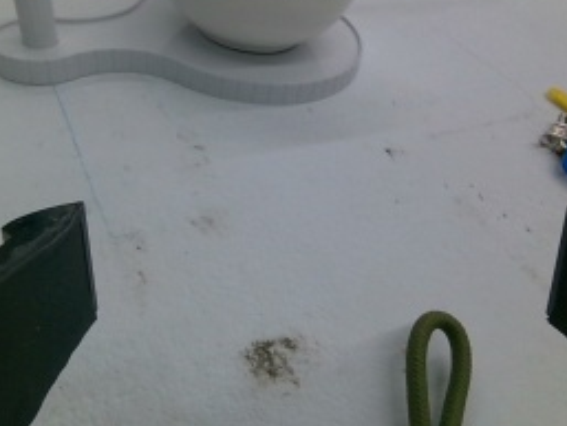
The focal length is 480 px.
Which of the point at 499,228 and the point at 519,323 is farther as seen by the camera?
the point at 499,228

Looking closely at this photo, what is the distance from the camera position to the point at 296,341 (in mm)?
193

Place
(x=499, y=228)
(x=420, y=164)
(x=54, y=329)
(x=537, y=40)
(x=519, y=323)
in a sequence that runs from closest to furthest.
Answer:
(x=54, y=329)
(x=519, y=323)
(x=499, y=228)
(x=420, y=164)
(x=537, y=40)

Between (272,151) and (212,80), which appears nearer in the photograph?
(272,151)

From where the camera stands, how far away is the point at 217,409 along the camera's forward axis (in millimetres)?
169

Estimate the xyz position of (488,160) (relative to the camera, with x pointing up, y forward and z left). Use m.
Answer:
(0.034, 0.308, -0.131)

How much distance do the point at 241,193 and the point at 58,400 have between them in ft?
0.408

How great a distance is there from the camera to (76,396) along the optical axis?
163 millimetres

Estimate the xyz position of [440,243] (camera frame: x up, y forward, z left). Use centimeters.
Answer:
(-1.6, 24.7, -8.0)

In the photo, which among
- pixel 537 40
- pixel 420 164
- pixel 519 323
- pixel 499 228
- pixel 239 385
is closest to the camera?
pixel 239 385

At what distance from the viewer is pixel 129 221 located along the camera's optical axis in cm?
21.9

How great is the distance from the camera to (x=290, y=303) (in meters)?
0.205

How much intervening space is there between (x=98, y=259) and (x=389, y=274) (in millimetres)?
131

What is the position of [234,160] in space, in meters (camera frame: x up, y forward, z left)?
(0.029, 0.263, 0.027)

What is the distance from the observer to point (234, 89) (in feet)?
0.976

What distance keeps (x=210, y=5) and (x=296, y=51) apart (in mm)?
77

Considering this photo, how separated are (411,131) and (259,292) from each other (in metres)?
0.168

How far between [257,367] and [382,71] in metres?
0.262

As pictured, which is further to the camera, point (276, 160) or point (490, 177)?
point (490, 177)

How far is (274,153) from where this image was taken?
0.273 meters

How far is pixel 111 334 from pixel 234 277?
0.055 m

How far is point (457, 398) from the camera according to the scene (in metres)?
0.177

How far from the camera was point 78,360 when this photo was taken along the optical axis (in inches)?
6.74
